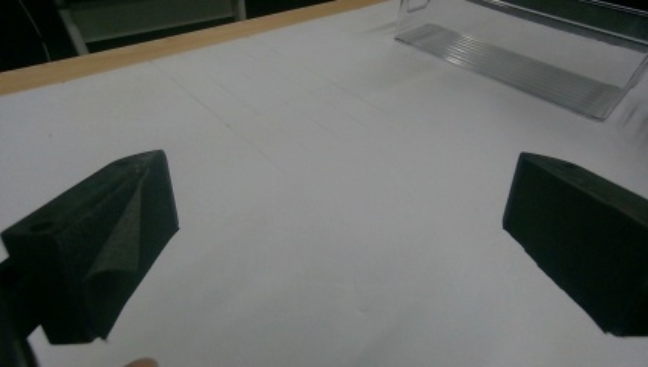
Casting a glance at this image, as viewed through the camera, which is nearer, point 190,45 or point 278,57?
point 278,57

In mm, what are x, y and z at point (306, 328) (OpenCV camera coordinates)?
(-8, 69, 158)

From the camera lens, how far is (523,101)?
335 millimetres

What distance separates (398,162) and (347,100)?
0.306 ft

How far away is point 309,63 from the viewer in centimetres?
36.4

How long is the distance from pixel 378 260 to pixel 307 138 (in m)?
0.12

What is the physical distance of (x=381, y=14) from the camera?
49.9 centimetres

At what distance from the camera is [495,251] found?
0.20 metres

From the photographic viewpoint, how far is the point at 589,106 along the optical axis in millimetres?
317

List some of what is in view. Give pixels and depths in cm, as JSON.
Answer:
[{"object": "tray", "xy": [528, 69], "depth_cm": 36.2}]

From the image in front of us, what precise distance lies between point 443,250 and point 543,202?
124 mm

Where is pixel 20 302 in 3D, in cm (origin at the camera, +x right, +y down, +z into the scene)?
(-4.7, 1.8, 5.1)

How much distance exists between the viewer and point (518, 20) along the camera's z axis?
12.86 inches

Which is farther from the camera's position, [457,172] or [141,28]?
[141,28]

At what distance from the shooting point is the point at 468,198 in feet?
0.75

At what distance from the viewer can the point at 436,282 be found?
18.0 centimetres

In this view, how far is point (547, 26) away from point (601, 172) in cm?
14.5

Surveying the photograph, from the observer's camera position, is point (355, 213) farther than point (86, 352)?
Yes
